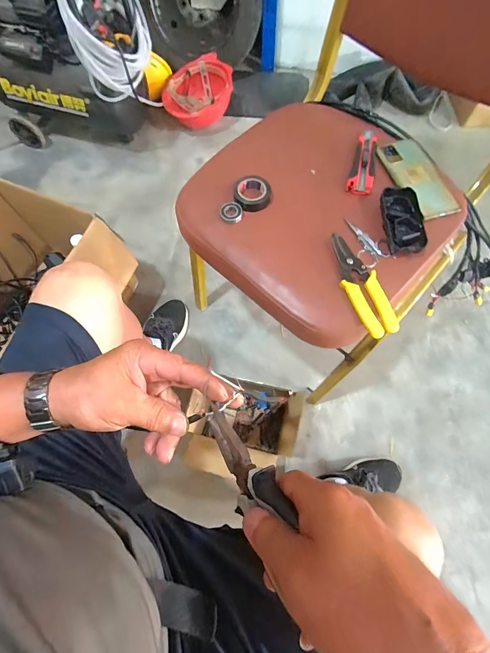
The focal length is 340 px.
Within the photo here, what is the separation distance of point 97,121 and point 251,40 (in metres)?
0.612

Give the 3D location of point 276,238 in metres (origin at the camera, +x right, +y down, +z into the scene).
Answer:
(0.050, -0.138, 0.528)

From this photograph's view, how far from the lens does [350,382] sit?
0.892 meters

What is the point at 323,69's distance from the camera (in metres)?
0.645

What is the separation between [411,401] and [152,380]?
0.744m

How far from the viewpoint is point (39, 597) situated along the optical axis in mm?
214

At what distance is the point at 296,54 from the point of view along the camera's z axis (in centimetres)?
123.2

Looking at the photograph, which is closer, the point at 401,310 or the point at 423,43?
the point at 401,310

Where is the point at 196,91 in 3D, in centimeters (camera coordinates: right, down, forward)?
(-16.9, -82.1, 117.7)

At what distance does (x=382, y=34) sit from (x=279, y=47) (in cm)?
62.2

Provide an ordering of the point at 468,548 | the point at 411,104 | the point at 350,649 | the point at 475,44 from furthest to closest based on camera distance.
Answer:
the point at 411,104
the point at 475,44
the point at 468,548
the point at 350,649

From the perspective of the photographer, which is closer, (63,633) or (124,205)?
(63,633)

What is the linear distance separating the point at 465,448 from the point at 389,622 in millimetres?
818

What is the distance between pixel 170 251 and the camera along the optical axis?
102.9cm

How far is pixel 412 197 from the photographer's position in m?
0.503

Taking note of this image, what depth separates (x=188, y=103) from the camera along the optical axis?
1.136 metres

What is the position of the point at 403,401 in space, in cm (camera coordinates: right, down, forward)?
(39.0, 18.5, 83.2)

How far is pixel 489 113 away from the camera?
1086mm

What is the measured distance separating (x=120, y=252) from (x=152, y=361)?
579 mm

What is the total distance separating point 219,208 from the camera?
53.5 centimetres

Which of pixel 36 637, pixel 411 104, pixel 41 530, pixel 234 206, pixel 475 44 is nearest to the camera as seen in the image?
pixel 36 637

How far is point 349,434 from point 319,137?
64.6 centimetres

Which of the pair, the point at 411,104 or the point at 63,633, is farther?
the point at 411,104
